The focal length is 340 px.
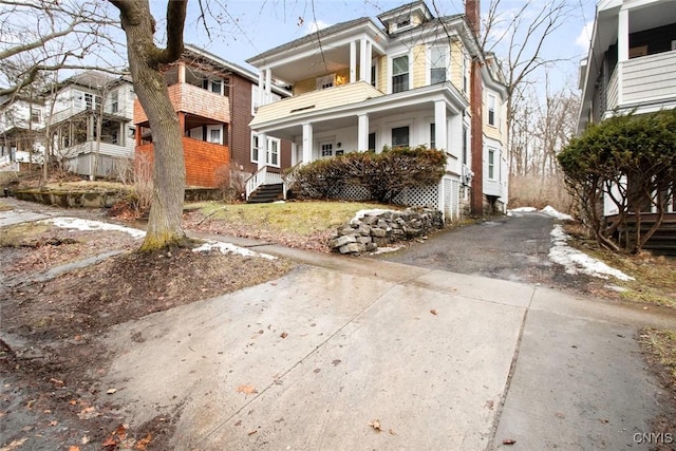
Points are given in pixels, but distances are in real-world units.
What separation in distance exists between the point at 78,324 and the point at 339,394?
3.22 metres

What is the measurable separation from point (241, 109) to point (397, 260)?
56.3 ft

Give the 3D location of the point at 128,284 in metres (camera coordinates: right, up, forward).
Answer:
(-2.89, -0.82, 4.70)

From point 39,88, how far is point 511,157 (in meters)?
35.6

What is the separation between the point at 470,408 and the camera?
228 cm

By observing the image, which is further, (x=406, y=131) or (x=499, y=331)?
(x=406, y=131)

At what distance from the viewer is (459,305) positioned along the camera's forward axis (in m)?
4.06

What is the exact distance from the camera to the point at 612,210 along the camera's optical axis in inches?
348

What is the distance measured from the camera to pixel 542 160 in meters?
32.9

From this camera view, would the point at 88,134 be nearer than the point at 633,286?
No

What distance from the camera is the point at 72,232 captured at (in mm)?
8203

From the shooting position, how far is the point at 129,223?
9.89m

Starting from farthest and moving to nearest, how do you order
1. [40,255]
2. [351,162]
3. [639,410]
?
1. [351,162]
2. [40,255]
3. [639,410]

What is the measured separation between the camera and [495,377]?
2.60 meters

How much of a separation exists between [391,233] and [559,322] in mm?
4882

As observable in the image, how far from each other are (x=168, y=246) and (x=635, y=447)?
5799 millimetres

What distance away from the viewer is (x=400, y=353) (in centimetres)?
298

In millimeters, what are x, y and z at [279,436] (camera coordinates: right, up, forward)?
(-361, -1300, 2094)

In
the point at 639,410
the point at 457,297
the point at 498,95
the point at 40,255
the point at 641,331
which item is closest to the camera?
the point at 639,410

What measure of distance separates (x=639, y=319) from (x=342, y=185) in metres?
9.68

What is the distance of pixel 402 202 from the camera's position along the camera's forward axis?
11.9 metres

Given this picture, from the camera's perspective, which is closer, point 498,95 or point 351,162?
point 351,162

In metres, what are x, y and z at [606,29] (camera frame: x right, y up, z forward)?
(7.93, 5.80, 10.04)
